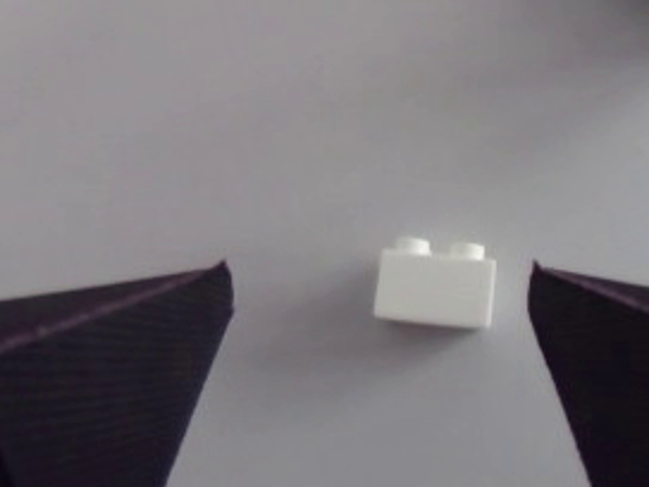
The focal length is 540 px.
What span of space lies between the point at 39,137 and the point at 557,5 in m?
0.23

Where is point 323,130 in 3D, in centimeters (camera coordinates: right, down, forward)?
(-0.1, -4.1, 19.4)

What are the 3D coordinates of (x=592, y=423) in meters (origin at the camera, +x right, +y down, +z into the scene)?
(0.043, 0.032, 0.079)

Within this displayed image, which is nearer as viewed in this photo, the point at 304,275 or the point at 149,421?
the point at 149,421

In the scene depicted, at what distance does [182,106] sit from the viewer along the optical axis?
0.688ft

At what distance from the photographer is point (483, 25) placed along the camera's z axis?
188mm

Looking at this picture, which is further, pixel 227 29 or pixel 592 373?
pixel 227 29

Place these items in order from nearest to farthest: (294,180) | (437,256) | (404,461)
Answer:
(437,256) → (404,461) → (294,180)

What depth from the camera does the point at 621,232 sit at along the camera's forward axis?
0.539ft

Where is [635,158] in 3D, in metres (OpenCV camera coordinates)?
(0.109, -0.026, 0.167)

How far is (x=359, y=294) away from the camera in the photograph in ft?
0.59

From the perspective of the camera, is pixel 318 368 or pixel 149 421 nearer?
pixel 149 421

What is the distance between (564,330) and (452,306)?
0.194 feet

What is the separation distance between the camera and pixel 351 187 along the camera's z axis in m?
0.19

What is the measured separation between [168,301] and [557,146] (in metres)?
0.15

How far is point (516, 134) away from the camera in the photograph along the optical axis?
0.18 metres

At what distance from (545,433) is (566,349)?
0.306ft

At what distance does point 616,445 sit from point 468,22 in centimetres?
16.6

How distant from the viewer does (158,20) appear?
0.22m

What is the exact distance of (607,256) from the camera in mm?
164

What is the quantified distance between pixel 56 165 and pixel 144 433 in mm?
181

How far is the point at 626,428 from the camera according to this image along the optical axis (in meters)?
0.07

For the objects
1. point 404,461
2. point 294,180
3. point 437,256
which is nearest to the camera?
point 437,256
